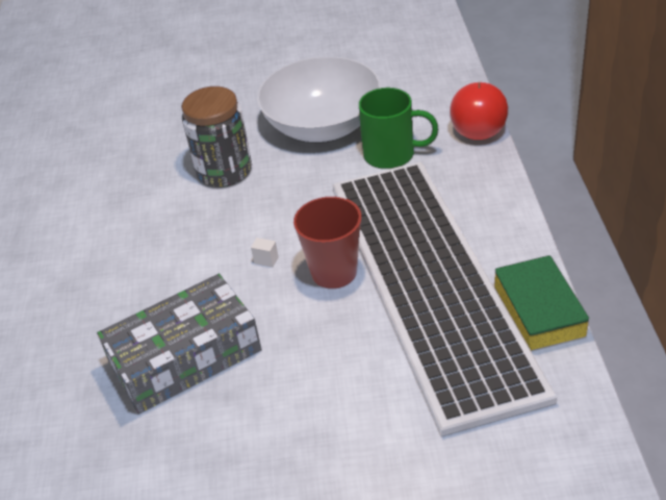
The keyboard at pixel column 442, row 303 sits 43.1 inches from the camera.
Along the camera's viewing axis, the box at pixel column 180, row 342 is 40.8 inches out.
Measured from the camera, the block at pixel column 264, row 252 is 46.3 inches away.
